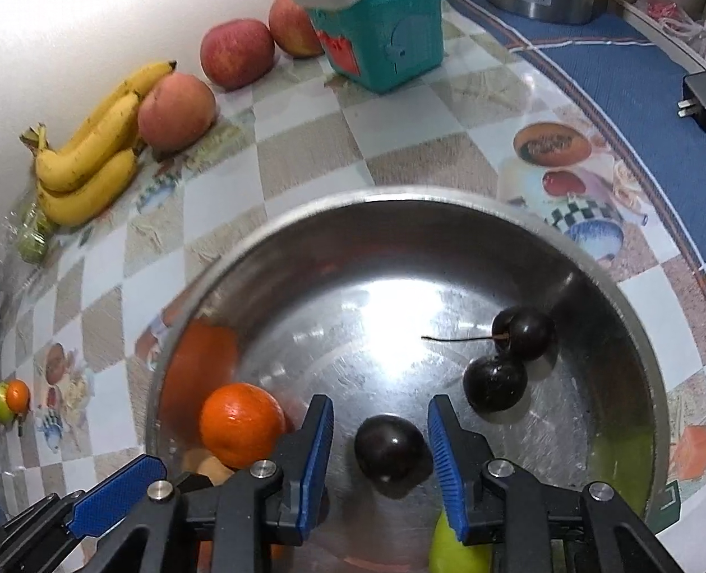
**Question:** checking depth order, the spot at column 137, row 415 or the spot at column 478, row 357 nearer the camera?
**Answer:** spot at column 478, row 357

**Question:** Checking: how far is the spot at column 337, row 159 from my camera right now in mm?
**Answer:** 206

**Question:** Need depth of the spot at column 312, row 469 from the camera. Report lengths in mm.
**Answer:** 78

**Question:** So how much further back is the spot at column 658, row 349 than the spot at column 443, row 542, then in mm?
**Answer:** 21

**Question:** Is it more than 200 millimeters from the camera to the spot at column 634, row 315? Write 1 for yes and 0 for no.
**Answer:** 0

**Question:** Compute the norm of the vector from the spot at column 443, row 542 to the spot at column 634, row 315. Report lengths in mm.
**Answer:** 114

